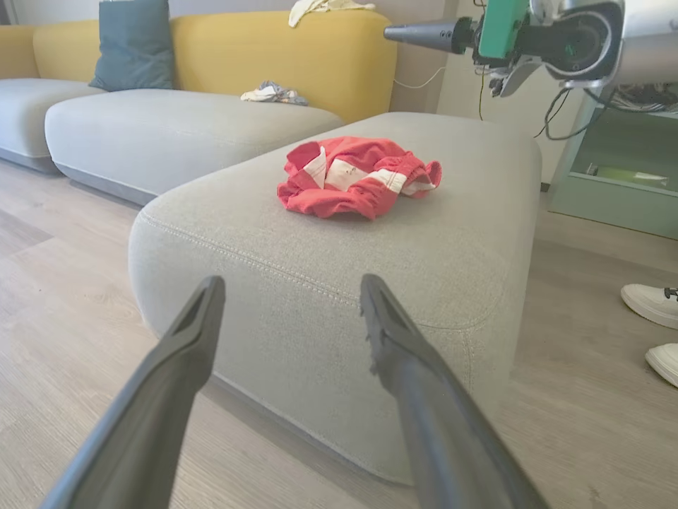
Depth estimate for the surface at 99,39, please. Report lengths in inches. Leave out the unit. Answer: 58.6
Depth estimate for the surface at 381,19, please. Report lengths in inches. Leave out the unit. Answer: 48.9
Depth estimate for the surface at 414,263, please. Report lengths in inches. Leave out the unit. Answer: 15.4
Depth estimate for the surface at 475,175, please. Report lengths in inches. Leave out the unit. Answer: 24.6
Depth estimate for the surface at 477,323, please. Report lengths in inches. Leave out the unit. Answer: 14.3
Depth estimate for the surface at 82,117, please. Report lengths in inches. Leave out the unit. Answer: 44.0
